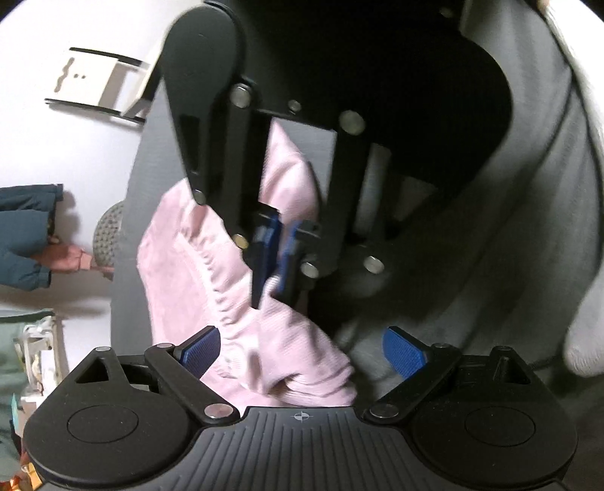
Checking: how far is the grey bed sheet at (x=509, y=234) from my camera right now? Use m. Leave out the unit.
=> 0.119
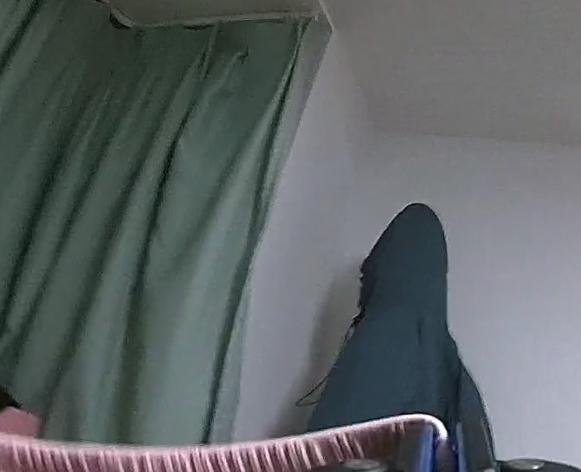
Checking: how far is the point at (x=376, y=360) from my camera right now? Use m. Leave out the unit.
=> 1.238
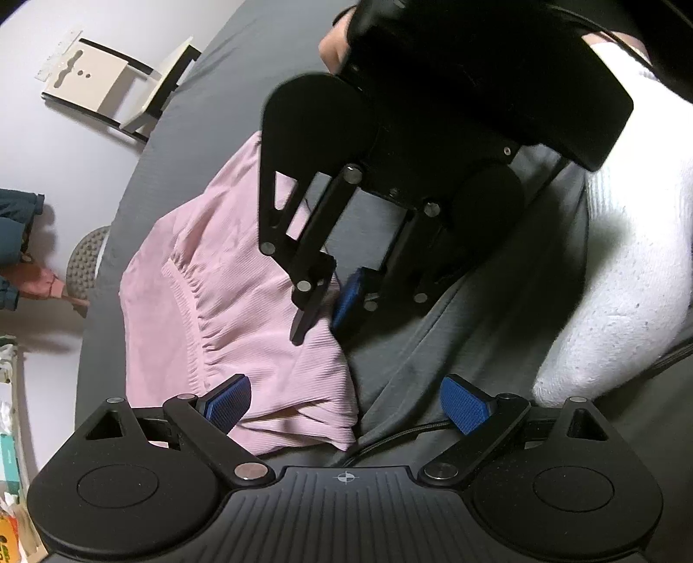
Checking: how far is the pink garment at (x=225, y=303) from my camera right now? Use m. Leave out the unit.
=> 0.252
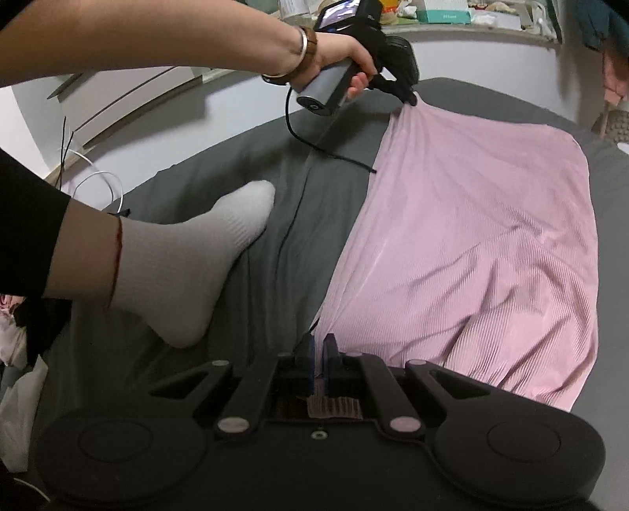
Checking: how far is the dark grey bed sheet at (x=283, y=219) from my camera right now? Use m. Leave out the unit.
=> 0.325
